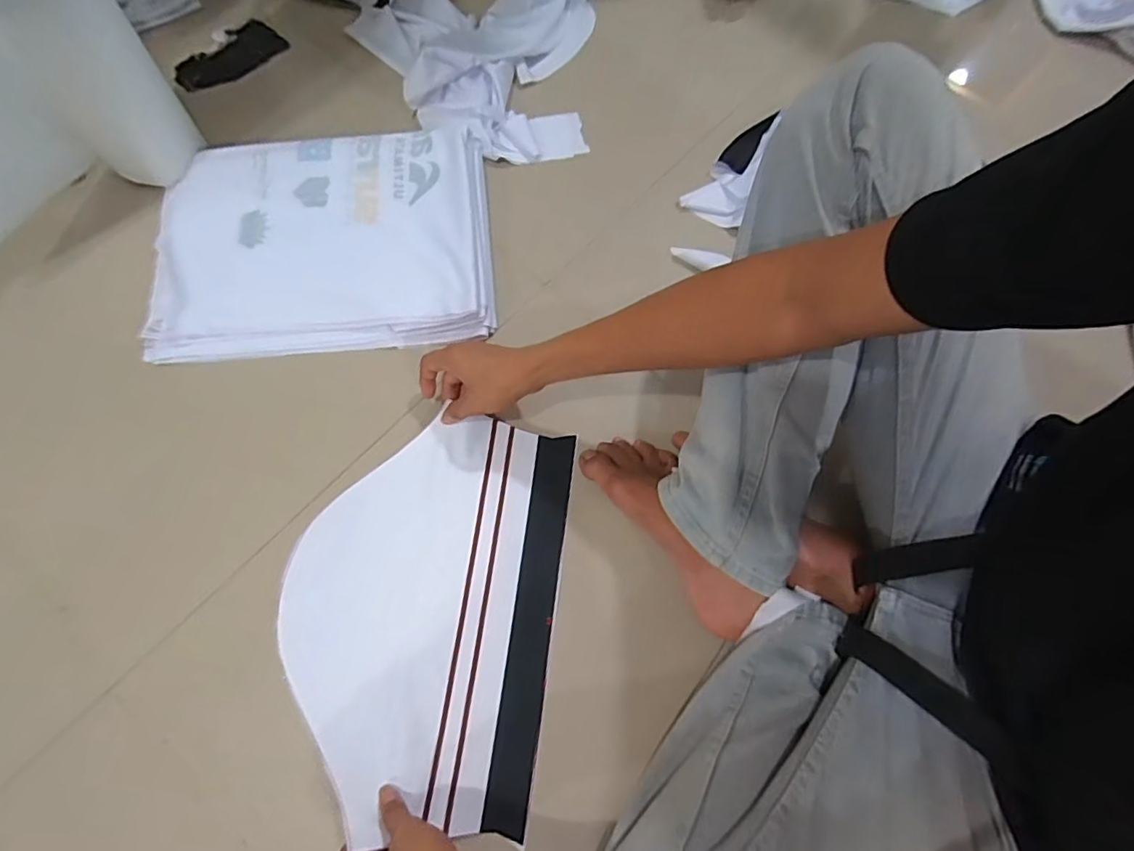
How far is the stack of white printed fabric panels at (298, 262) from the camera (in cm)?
65.8
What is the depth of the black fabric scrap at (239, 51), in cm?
77.4
